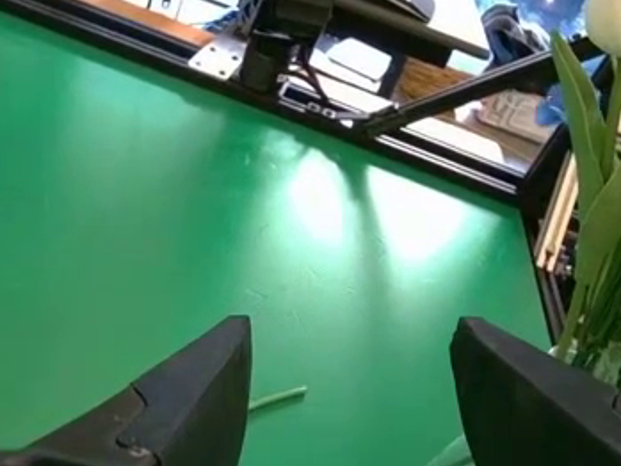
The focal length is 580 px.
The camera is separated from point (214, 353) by 89 mm.
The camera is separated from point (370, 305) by 495 mm.
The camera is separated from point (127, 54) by 690 mm.
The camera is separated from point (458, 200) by 690 mm.
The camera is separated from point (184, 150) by 580 mm.
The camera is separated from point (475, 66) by 1043 mm.
